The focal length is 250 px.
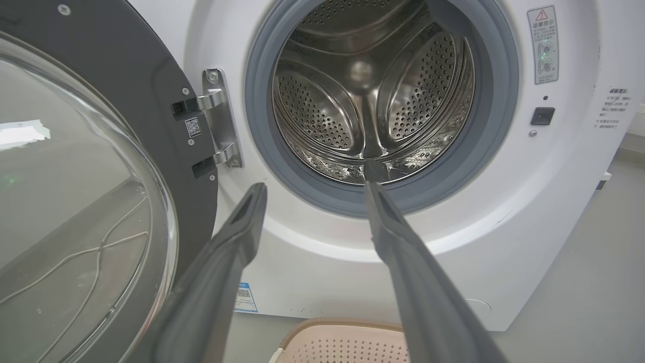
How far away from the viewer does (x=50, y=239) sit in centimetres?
20.6

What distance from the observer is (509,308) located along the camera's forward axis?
466mm

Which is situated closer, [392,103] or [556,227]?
[556,227]

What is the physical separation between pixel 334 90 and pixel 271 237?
429 millimetres

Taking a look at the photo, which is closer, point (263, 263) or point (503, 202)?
point (503, 202)

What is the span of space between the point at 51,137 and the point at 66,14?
0.311ft

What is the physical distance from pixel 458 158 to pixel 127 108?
0.405 metres

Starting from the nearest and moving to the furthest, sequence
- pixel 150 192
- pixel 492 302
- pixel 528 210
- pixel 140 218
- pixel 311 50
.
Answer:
pixel 150 192, pixel 140 218, pixel 528 210, pixel 492 302, pixel 311 50

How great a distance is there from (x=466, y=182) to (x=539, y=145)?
99 millimetres

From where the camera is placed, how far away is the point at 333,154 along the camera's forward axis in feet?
2.549

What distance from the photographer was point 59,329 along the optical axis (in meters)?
0.221

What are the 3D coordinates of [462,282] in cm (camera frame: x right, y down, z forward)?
(25.0, 19.0, 43.7)

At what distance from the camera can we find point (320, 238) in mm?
447

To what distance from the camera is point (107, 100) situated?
0.212 m

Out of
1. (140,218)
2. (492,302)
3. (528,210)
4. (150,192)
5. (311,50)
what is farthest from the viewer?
(311,50)

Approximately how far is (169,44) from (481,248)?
1.710 feet

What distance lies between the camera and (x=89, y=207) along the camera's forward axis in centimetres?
22.1

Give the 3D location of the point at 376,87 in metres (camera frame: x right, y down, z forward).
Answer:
(0.147, -0.232, 0.663)

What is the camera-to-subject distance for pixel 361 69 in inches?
25.31

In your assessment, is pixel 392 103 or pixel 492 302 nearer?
pixel 492 302

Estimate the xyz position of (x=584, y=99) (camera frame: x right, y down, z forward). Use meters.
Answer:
(0.301, -0.087, 0.271)

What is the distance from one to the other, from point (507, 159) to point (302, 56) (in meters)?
0.510

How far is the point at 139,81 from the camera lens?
233 mm
